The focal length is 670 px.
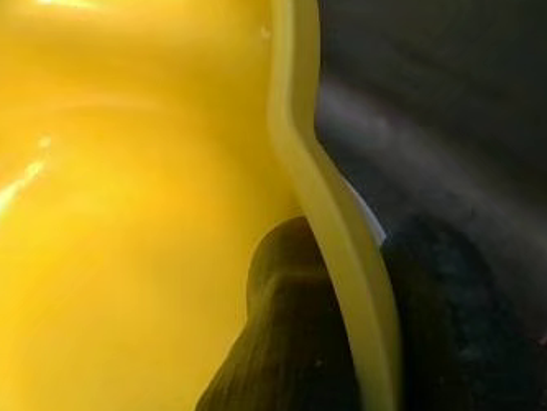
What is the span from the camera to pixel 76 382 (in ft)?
0.439

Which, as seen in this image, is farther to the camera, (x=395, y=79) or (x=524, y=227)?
(x=395, y=79)

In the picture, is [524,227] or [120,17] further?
[524,227]

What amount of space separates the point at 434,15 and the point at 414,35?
2.2 cm

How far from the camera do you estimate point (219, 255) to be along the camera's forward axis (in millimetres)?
127

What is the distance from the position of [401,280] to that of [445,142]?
0.307 metres

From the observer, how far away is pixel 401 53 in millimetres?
363

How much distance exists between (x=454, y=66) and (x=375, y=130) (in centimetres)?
7.8

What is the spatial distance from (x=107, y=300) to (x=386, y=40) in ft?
0.897

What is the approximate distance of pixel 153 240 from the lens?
13.4cm

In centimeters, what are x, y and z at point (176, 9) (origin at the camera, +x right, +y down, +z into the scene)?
(-1.7, -3.5, 11.9)

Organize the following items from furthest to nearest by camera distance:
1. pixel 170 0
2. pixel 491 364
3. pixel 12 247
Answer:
pixel 12 247 → pixel 170 0 → pixel 491 364

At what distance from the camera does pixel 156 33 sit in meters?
0.122

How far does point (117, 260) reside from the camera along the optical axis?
13.6 cm

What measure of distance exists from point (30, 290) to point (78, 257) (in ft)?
0.041

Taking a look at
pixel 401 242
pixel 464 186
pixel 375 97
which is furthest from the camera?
pixel 375 97

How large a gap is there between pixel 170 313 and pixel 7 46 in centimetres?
5.8

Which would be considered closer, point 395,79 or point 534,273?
point 534,273

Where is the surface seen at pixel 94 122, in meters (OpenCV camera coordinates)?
(-0.036, -0.017, 0.135)

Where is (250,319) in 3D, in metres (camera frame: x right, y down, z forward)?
(-0.002, 0.012, 0.072)

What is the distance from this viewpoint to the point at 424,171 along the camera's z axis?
0.375m

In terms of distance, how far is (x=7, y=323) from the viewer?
141 millimetres

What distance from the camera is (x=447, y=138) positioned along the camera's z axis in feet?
1.199
